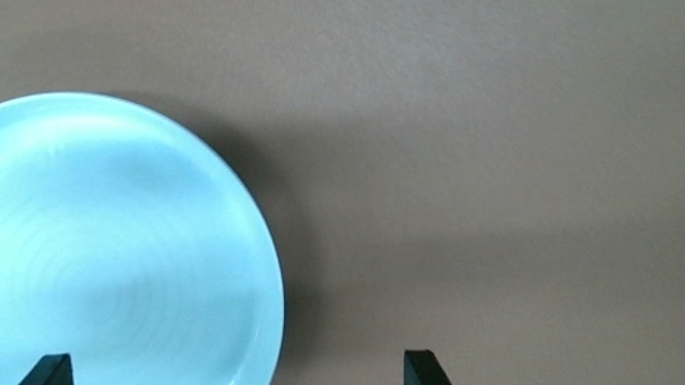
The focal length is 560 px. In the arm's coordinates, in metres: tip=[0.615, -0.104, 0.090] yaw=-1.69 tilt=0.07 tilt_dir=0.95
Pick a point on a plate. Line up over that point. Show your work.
Plate: pixel (64, 222)
Spot straight below the gripper: (261, 277)
Gap right in the picture ≈ -0.091 m
Gap up in the picture ≈ 0.024 m
Picture right, in the arm's axes = (cos(yaw), sin(yaw)) = (cos(-1.69), sin(-1.69)) = (-0.119, -0.993)
Picture up, in the arm's axes = (-sin(yaw), cos(yaw)) = (0.993, -0.119)
Move = gap right · picture right + gap up · picture up = -0.091 · (-0.119, -0.993) + 0.024 · (0.993, -0.119) = (0.035, 0.088) m
Target = tip + move = (0.615, -0.104) + (0.035, 0.088) = (0.650, -0.016) m
Distance to move = √(0.035² + 0.088²) = 0.095 m
Lined up already (within 0.02 m)? 0.095 ≥ 0.02, so no
